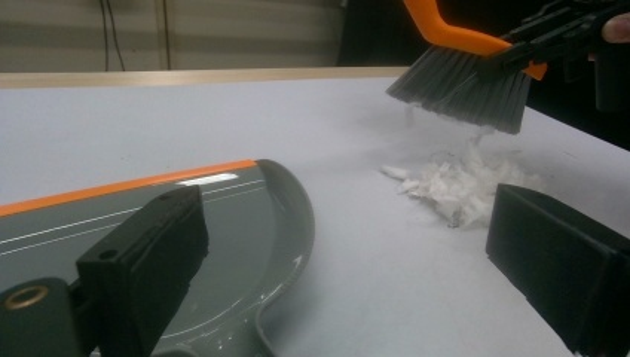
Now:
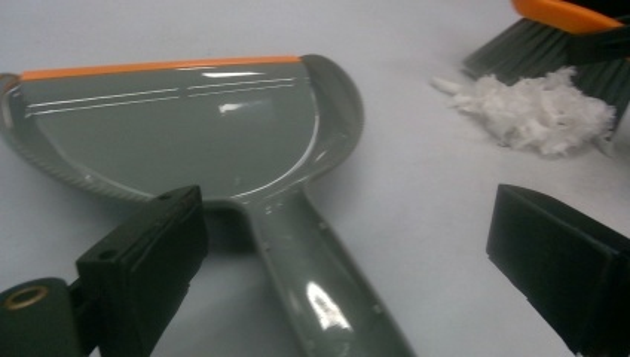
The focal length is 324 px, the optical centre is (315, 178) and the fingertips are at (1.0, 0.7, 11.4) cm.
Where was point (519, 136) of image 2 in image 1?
[466, 214]
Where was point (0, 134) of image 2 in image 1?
out of view
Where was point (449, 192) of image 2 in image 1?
[406, 286]
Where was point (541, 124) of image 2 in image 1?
[482, 201]
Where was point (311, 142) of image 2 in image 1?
[268, 252]
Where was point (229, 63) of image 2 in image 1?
[190, 175]
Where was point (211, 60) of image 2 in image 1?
[172, 173]
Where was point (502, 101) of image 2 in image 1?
[445, 185]
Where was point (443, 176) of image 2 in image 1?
[399, 268]
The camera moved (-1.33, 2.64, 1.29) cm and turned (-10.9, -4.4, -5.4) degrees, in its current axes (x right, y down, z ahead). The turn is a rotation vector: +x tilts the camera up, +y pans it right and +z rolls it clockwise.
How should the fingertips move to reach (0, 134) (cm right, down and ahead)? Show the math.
Same point in image 1: out of view, so can't triangulate
Estimated depth ≈ 15.0 cm
Right of the camera = (x − centre x) × depth / focal length = (0 − 315) × 15.0 / 324 = -14.6 cm
Down from the camera = (y − centre y) × depth / focal length = (134 − 178) × 15.0 / 324 = -2.0 cm
Offset = (right, down, depth) − fingertips = (-14.6, -2.0, 15.0) − (1.0, 0.7, 11.4) = (-15.6, -2.7, 3.6) cm
Would closing now pinch that exact spot? no
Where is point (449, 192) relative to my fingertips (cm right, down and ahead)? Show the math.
Same point in image 1: (406, 286)
Lens distortion: small
With the camera's turn undone = (406, 286) rotated by (10.9, 4.4, 5.4) degrees = (421, 231)
Shift in y = 231 − 192 = 39 px
Pixels from centre = 231 − 178 = 53 px
Depth = (focal length × move down − pixels from centre × move ahead) / shift = (324 × 2.64 − 53 × 1.29) / 39 = (855.36 − 68.37) / 39 = 786.99 / 39 = 20.2 cm
Right of the camera = (x − centre x) × depth / focal length = (449 − 315) × 20.2 / 324 = 8.4 cm
Down from the camera = (y − centre y) × depth / focal length = (192 − 178) × 20.2 / 324 = 0.9 cm
Offset = (right, down, depth) − fingertips = (8.4, 0.9, 20.2) − (1.0, 0.7, 11.4) = (7.4, 0.2, 8.8) cm
Would closing now pinch that exact spot? no
